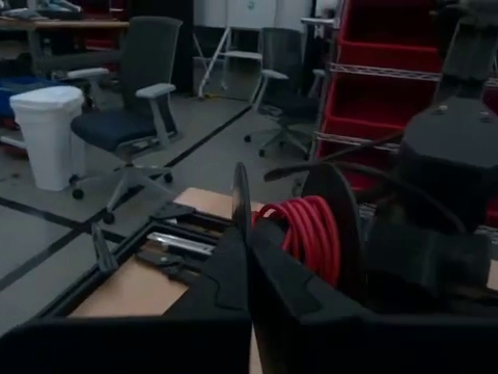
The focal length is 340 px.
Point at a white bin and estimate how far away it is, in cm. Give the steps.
Location: (46, 107)
Edges: (43, 88), (68, 179)
Span in the image = sqrt((68 - 43)^2 + (179 - 88)^2) = 94 px
Physical span: about 59.0 cm
Depth = focal length * physical span / span in the image = 340 * 59.0 / 94 = 213.4 cm
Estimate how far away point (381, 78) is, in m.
1.555
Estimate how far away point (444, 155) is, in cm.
20.5
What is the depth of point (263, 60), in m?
2.990
